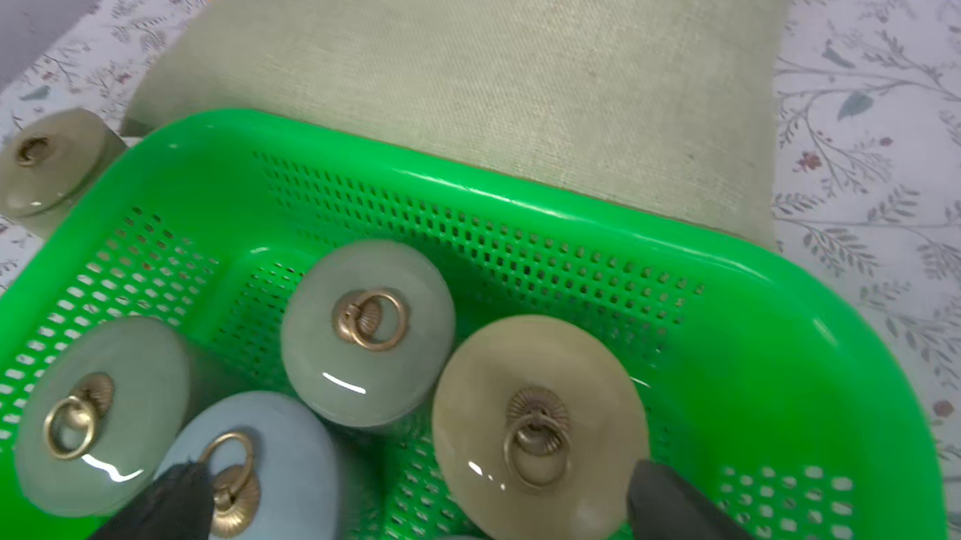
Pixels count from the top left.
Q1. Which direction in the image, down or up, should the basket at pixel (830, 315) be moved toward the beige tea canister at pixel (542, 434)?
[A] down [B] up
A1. A

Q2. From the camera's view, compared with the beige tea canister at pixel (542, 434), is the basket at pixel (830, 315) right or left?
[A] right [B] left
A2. A

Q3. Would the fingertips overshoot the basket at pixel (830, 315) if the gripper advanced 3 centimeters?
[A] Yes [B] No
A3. B

